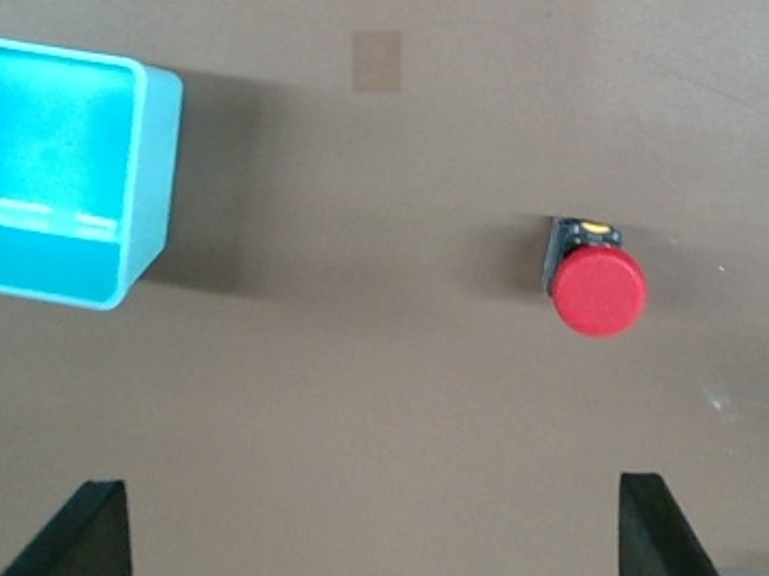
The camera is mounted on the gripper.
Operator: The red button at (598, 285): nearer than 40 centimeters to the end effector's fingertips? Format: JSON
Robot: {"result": true}
